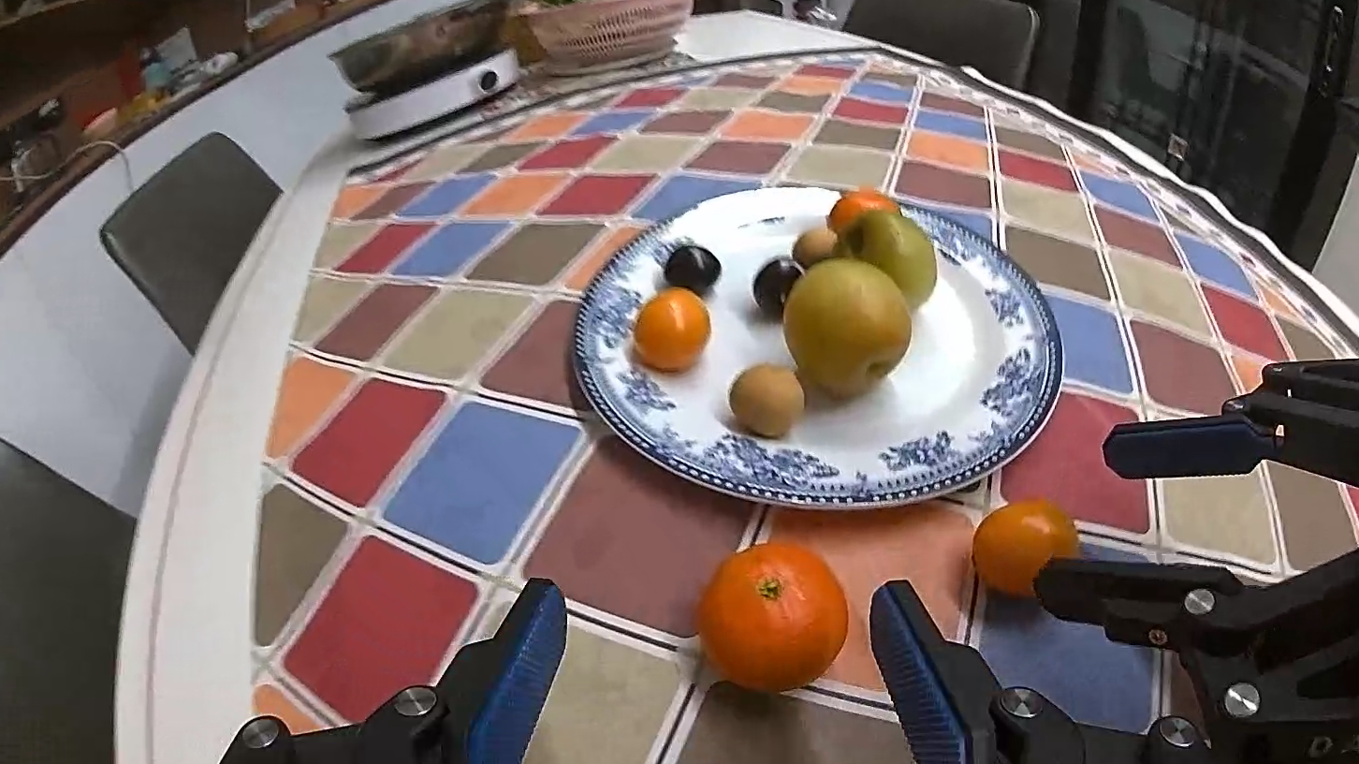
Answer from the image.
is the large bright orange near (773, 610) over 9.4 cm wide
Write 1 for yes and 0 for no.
0
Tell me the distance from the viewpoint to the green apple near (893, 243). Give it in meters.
0.217 m
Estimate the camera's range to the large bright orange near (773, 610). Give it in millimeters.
138 mm
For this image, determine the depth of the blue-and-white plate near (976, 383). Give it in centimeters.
21.6 cm
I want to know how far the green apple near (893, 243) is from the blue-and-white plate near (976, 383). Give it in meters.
0.066 m
